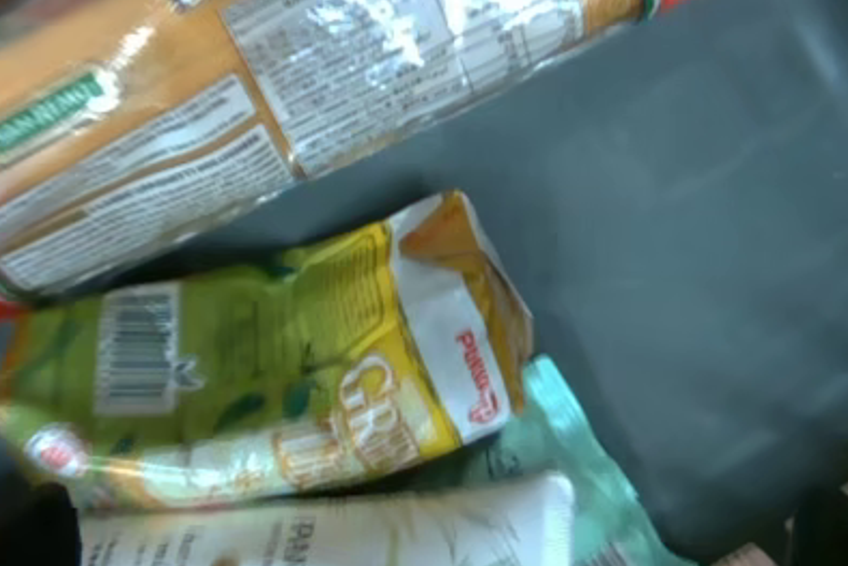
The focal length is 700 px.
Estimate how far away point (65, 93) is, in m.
0.15
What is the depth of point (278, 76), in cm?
16.5
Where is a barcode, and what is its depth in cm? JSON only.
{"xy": [140, 317], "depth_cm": 18.3}
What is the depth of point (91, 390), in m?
0.17
